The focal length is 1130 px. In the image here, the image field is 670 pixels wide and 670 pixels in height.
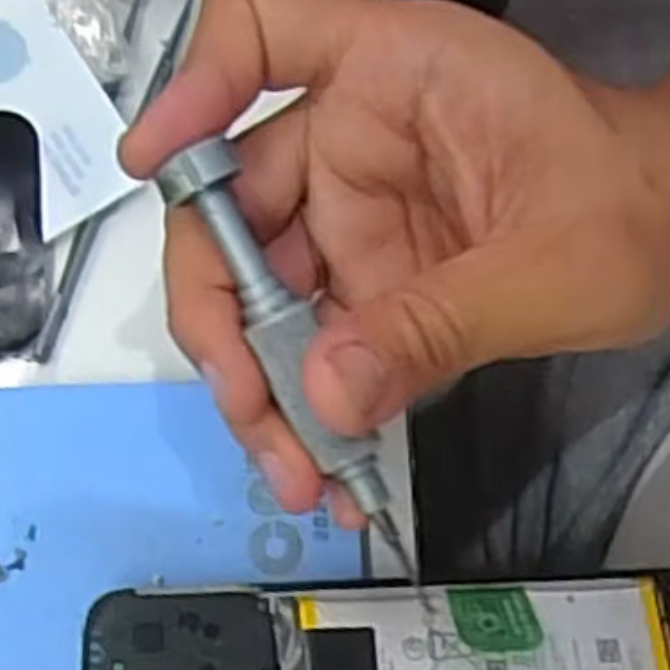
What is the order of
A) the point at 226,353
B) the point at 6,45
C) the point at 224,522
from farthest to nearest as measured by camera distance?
the point at 6,45 > the point at 224,522 > the point at 226,353

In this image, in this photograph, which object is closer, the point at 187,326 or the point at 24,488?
the point at 187,326

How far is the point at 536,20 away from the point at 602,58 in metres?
0.088

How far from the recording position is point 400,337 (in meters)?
0.230

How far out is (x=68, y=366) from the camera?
31.4 centimetres

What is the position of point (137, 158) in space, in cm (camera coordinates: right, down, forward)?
(-4.1, -3.6, 23.1)

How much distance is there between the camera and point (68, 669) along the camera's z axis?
28.0cm

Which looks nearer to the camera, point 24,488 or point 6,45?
point 24,488

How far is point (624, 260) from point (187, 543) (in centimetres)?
13.5

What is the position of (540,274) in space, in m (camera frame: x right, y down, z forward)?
(0.040, -0.012, 0.226)

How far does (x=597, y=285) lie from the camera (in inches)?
8.86

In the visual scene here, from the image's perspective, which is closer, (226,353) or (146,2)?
(226,353)

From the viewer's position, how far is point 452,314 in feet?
0.753

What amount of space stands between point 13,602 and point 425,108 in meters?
0.161

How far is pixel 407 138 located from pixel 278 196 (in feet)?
0.103

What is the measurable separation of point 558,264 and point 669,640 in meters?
0.111

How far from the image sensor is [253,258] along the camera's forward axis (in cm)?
23.7

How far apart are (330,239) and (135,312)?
0.271 ft

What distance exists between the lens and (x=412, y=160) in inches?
9.98

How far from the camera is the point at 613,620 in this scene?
0.918ft

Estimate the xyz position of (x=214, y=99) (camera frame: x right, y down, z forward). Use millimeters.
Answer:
(-25, -49, 234)

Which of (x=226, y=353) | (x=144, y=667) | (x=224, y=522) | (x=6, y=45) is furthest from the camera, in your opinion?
(x=6, y=45)

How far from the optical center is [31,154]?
1.071ft
